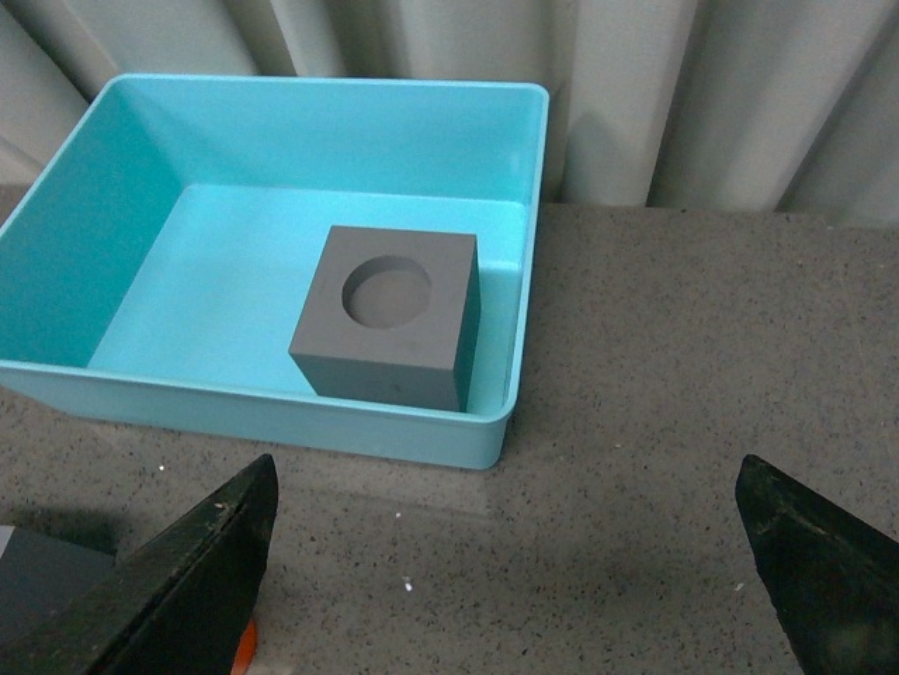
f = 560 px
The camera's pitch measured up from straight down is 32 deg.
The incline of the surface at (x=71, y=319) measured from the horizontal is 88 deg.
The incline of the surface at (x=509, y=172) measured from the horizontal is 89 deg.
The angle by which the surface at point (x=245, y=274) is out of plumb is 89 deg.
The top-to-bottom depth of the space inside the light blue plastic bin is 9.9 cm.
